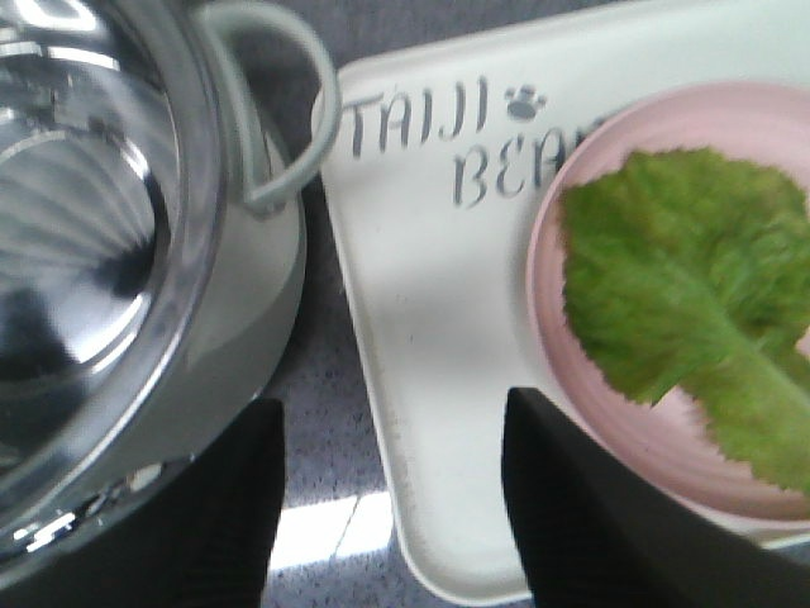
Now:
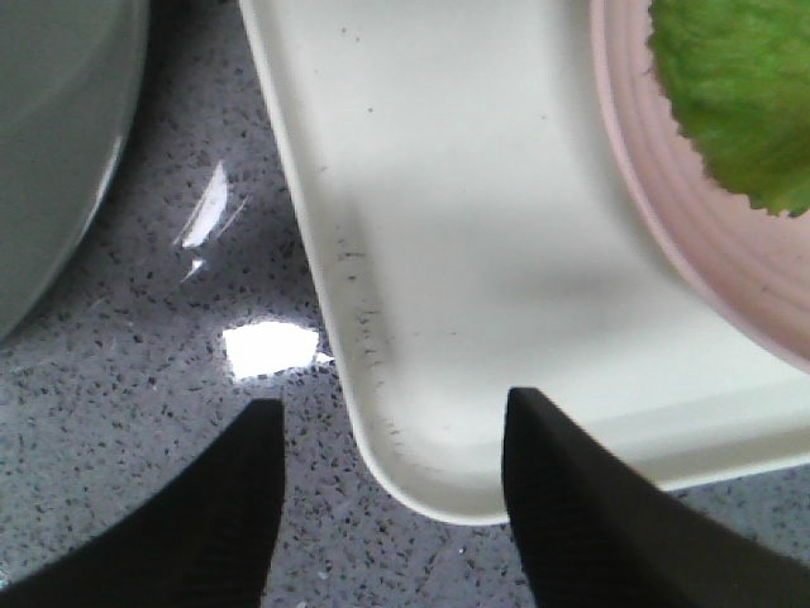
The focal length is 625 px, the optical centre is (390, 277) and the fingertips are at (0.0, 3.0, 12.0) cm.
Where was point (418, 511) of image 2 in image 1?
[439, 595]
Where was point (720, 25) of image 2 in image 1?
[602, 302]
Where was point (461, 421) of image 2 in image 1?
[465, 533]
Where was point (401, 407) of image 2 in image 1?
[427, 524]
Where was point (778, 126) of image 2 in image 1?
[639, 355]
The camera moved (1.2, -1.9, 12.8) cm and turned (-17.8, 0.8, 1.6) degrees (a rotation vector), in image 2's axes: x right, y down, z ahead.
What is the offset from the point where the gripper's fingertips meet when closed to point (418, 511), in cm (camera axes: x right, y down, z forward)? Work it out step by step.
Match in image 1: (439, 595)
Lens distortion: small
Without the rotation = (439, 595) rotated by (17.8, -0.8, -1.6) degrees = (431, 377)
Disparity in y = 377 − 511 = -134 px
Pixels from centre = 377 − 277 = 100 px
Depth = (focal length × move down − pixels from centre × move ahead) ÷ disparity = (625 × (-1.9) − 100 × 12.8) ÷ (-134) = (-1187.5 − 1280) ÷ (-134) = -2467.5 ÷ (-134) = 18.4 cm
Right of the camera = (x − centre x) × depth ÷ focal length = (418 − 390) × 18.4 ÷ 625 = 0.8 cm
Down from the camera = (y − centre y) × depth ÷ focal length = (511 − 277) × 18.4 ÷ 625 = 6.9 cm
Offset = (right, down, depth) − fingertips = (0.8, 6.9, 18.4) − (0.0, 3.0, 12.0) = (0.8, 3.9, 6.4) cm
Between the fingers? no
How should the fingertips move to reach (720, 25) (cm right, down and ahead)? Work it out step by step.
Match in image 1: (602, 302)
Lens distortion: small
Without the rotation = (602, 302) rotated by (17.8, -0.8, -1.6) degrees = (598, 98)
Disparity in x = 598 − 720 = -122 px
Pixels from centre = 598 − 390 = 208 px
Depth = (focal length × move right − pixels from centre × move ahead) ÷ disparity = (625 × 1.2 − 208 × 12.8) ÷ (-122) = (750 − 2662.4) ÷ (-122) = -1912.4 ÷ (-122) = 15.7 cm
Right of the camera = (x − centre x) × depth ÷ focal length = (720 − 390) × 15.7 ÷ 625 = 8.3 cm
Down from the camera = (y − centre y) × depth ÷ focal length = (25 − 277) × 15.7 ÷ 625 = -6.3 cm
Offset = (right, down, depth) − fingertips = (8.3, -6.3, 15.7) − (0.0, 3.0, 12.0) = (8.3, -9.3, 3.7) cm
Between the fingers? no
